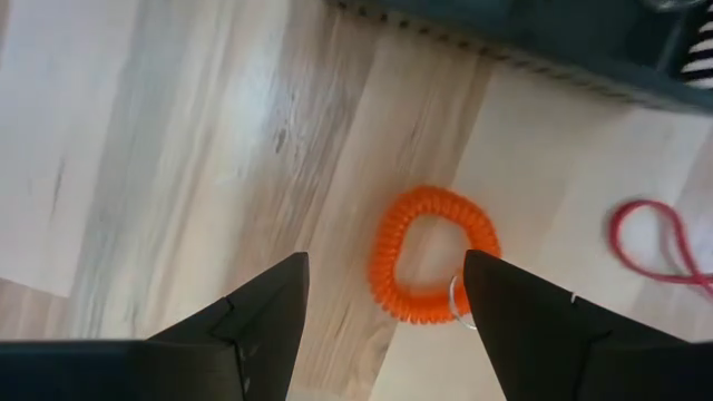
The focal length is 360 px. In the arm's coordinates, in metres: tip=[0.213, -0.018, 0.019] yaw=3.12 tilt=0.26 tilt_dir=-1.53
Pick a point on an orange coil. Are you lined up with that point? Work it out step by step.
Orange coil: pixel (417, 307)
Where the gripper would land: (386, 246)
Offset right in the picture ≈ 0.012 m
Offset up in the picture ≈ -0.025 m
Picture right, in the arm's axes = (cos(yaw), sin(yaw)) = (cos(3.12), sin(3.12)) = (-1.000, 0.022)
Picture up, in the arm's axes = (-sin(yaw), cos(yaw)) = (-0.022, -1.000)
Move = offset right × picture right + offset up × picture up = 0.012 × (-1.000, 0.022) + (-0.025) × (-0.022, -1.000) = (-0.011, 0.025) m
Goal = tip + move = (0.213, -0.018) + (-0.011, 0.025) = (0.202, 0.007) m
Length of the move = √((-0.011)² + 0.025²) = 0.027 m
Lined up (within 0.02 m)? 0.027 ≥ 0.02, so no
